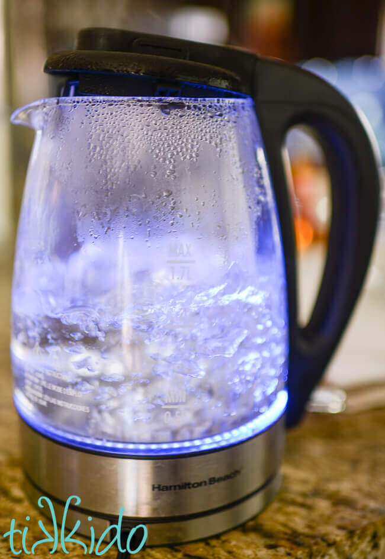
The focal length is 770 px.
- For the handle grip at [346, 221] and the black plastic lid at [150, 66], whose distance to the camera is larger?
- the handle grip
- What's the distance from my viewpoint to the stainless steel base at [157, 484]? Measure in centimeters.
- 38.0 centimeters
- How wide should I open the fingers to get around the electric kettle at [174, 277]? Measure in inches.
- 6.6 inches
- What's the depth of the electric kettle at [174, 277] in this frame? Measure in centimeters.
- 36.9 centimeters
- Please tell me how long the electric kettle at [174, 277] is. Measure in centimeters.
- 24.9 centimeters
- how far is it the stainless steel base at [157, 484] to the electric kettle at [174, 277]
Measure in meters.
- 0.103 meters
